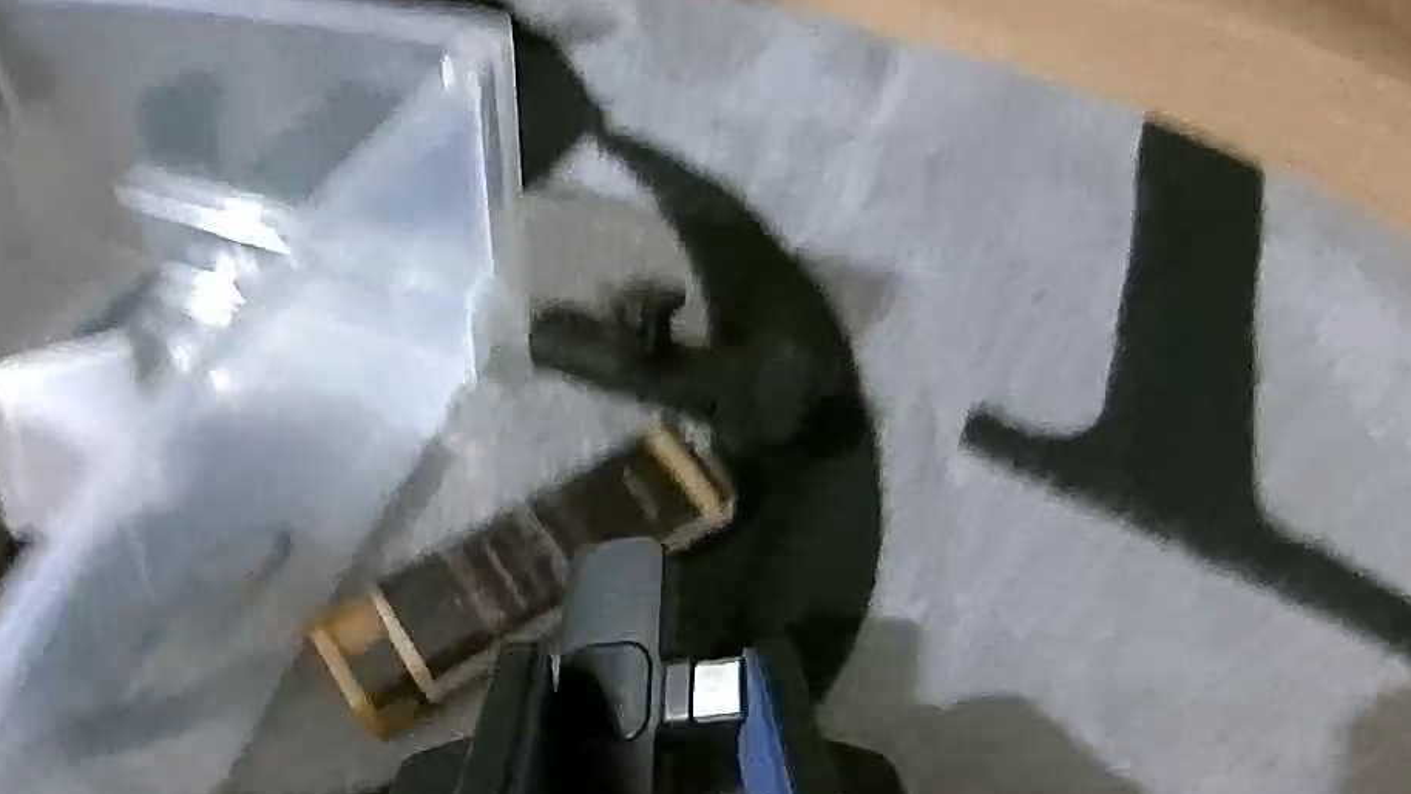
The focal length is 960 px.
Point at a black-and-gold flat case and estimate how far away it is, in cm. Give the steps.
Location: (531, 570)
Edge pixels: (336, 688), (709, 453)
Apparent size = sqrt((709 - 336)^2 + (688 - 453)^2) = 441 px
True size ≈ 8.0 cm
Depth = focal length * true size / apparent size = 960 * 8.0 / 441 = 17.4 cm
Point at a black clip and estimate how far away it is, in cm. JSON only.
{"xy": [647, 339], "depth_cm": 19.1}
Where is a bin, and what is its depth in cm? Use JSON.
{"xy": [292, 285], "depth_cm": 12.4}
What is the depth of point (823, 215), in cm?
23.1
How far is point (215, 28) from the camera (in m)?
0.163
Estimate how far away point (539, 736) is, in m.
0.100
